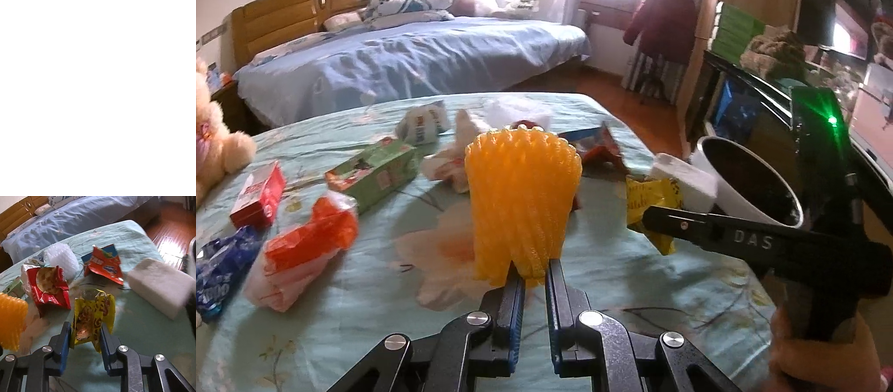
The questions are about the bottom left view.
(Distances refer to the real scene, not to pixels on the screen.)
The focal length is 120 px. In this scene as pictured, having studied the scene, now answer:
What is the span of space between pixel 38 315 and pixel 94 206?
73.2cm

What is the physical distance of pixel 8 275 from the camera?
40.4cm

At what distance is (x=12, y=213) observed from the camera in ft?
5.157

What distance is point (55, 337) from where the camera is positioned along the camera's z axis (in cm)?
9.1

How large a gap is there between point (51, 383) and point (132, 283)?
0.161 meters

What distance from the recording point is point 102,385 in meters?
0.102

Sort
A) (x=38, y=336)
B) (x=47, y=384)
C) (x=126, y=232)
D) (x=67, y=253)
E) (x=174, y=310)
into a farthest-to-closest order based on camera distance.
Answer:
(x=126, y=232)
(x=67, y=253)
(x=38, y=336)
(x=174, y=310)
(x=47, y=384)

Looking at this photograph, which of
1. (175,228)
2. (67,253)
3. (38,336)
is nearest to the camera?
(38,336)

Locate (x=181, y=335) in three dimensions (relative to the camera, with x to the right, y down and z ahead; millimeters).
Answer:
(93, 45, 108)

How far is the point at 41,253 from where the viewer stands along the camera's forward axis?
31.1 centimetres

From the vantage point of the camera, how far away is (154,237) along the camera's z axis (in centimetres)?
108.0

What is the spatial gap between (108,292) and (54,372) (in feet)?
0.440

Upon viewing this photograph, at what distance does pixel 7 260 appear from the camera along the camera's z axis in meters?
1.681

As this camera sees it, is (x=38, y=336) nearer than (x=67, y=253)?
Yes

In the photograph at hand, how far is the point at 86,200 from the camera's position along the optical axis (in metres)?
0.640

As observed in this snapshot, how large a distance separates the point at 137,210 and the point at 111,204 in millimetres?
393

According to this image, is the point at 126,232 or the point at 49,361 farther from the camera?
the point at 126,232

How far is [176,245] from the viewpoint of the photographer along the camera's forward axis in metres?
0.917

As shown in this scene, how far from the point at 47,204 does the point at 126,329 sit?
109.96 inches

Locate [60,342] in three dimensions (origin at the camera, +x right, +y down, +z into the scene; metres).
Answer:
(-0.027, 0.036, 0.084)

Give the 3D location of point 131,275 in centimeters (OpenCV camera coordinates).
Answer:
(4.1, -2.2, 14.7)

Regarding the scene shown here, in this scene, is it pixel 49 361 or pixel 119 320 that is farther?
pixel 119 320

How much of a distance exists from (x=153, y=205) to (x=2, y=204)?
8.486ft
